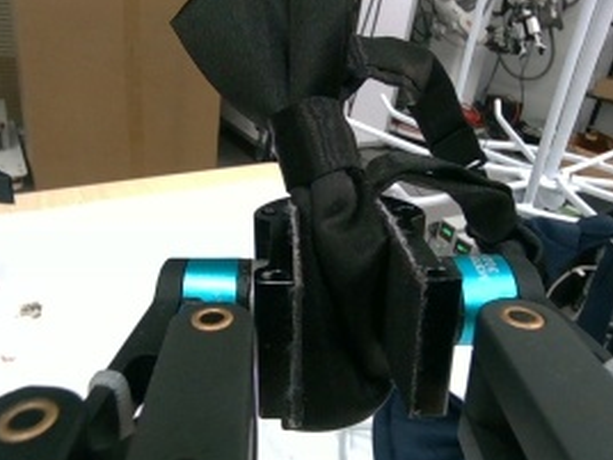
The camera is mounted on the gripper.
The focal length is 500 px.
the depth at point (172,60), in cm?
About 188.3 cm.
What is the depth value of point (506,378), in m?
Depth: 0.064 m.
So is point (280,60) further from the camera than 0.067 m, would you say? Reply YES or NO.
YES.
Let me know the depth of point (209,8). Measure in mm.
About 97 mm from the camera.
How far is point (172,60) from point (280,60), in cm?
Estimated: 195.4 cm.
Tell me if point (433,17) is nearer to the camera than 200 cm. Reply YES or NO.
NO.
